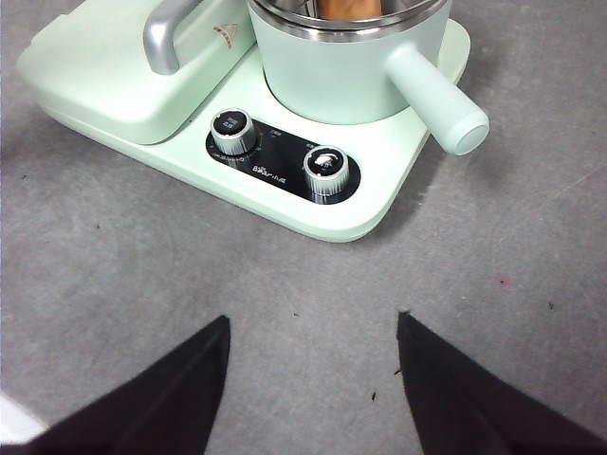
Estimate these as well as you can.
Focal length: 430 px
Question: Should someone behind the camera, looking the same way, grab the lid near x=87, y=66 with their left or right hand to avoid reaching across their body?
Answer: Left.

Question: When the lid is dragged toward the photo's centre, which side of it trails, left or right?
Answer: Left.

